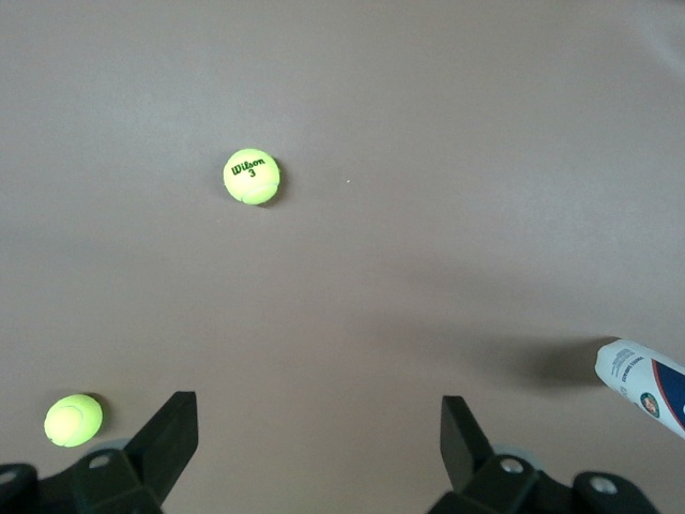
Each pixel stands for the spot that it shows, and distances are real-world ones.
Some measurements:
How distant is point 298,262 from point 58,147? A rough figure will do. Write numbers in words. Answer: Three hundred fifty-five millimetres
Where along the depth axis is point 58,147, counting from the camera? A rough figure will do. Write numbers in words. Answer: Five hundred fifty millimetres
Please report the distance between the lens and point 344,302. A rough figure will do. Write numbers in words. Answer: Five hundred eighty-two millimetres
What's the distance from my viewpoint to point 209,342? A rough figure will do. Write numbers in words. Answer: Five hundred eighty-nine millimetres
